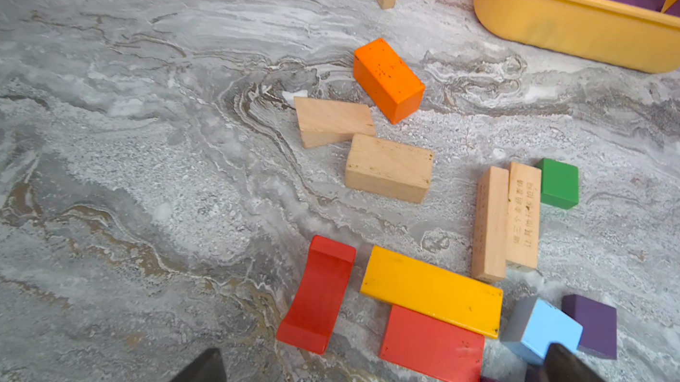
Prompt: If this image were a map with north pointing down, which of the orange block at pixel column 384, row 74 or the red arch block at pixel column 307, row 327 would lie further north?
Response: the red arch block

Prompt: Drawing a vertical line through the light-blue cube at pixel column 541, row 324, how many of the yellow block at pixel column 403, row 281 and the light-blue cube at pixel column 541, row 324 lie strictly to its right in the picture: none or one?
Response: none

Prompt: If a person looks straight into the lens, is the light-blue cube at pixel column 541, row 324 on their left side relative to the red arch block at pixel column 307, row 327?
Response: yes

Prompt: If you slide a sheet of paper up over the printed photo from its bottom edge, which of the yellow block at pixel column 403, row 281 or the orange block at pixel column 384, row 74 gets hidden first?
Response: the yellow block

